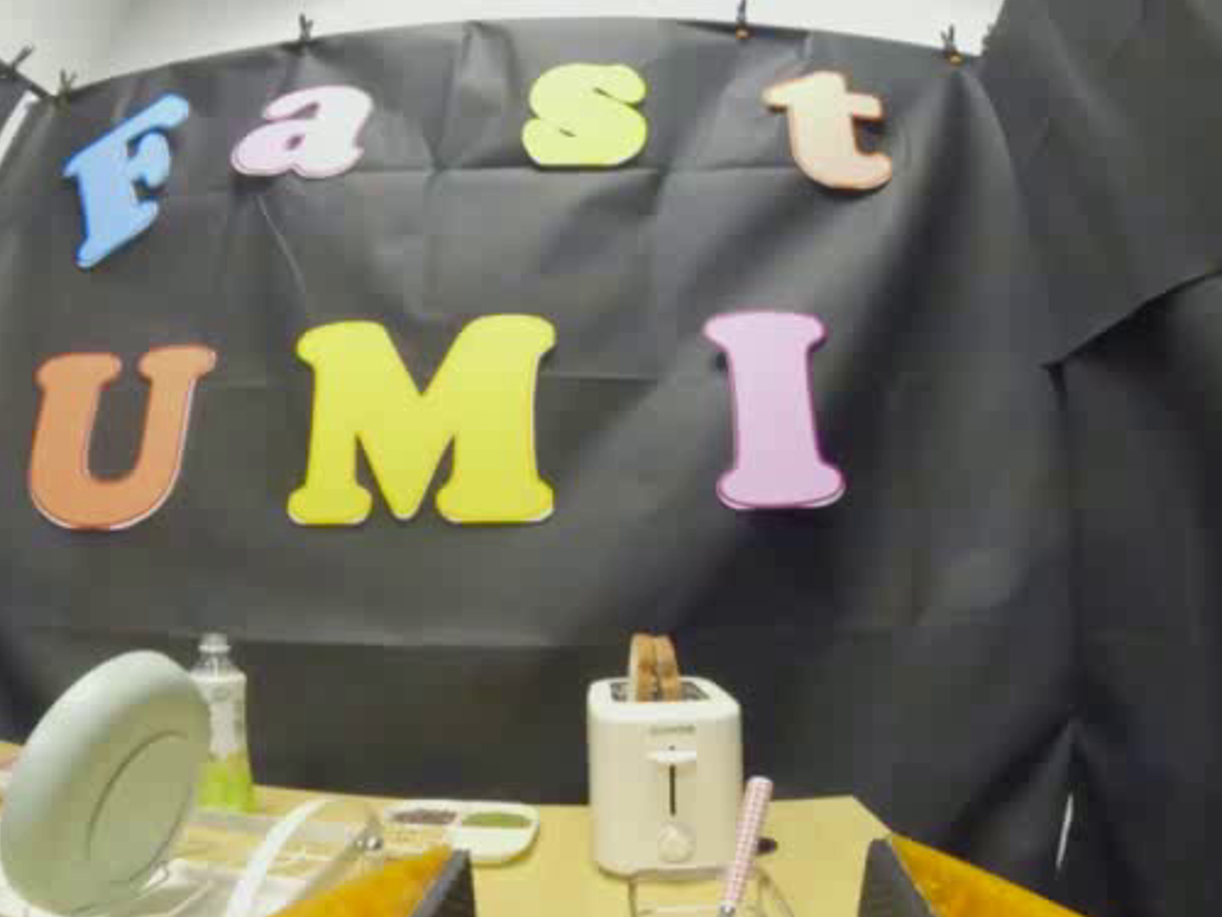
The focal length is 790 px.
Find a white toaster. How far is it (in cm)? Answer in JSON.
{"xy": [663, 739], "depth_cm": 58.7}
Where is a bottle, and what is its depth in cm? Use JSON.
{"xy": [228, 769], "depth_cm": 64.7}
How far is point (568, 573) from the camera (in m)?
0.965
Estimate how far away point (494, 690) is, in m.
0.933
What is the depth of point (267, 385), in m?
0.936
